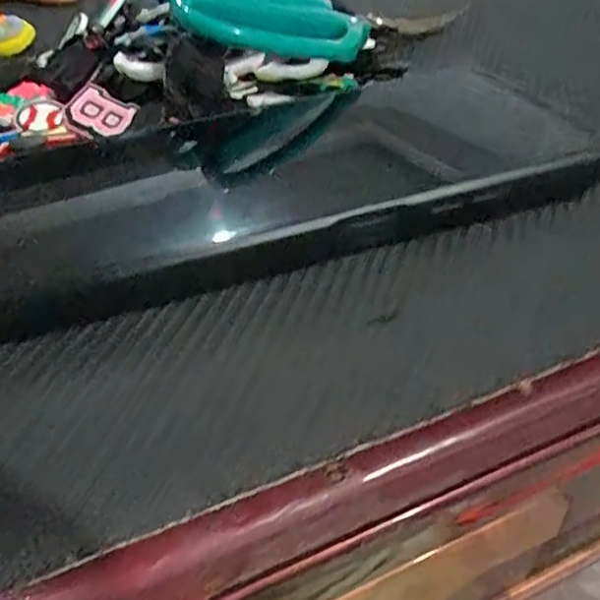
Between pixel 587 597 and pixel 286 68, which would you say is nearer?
pixel 286 68

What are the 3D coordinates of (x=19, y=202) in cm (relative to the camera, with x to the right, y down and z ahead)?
(-9.7, -3.4, 20.0)

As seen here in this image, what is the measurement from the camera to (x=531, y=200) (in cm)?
14.9

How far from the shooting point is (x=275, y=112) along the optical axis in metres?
0.194

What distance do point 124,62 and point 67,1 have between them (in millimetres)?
216

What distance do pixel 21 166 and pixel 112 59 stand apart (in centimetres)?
4.9

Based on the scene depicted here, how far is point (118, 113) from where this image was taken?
0.197 m

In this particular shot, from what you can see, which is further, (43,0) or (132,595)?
(43,0)

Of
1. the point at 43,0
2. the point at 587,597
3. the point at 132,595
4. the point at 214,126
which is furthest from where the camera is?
the point at 587,597

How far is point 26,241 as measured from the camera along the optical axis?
20.4 cm

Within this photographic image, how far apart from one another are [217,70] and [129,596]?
6.53 inches

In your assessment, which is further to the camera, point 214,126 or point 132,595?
point 214,126

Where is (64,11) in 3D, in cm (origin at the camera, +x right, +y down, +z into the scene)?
(-14.4, -17.7, 35.7)

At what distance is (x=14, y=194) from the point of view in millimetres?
199

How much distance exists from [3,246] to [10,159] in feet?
0.100

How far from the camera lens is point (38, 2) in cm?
36.1

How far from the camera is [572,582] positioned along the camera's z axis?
82.2 cm

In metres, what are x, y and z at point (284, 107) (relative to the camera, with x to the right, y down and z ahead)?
(-0.005, -0.064, 0.194)

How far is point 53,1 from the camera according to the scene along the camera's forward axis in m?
0.365

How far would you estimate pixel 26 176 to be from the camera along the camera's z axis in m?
0.198

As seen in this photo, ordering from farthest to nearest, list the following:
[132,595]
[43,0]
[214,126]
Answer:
1. [43,0]
2. [214,126]
3. [132,595]

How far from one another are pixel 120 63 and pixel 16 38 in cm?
12.2
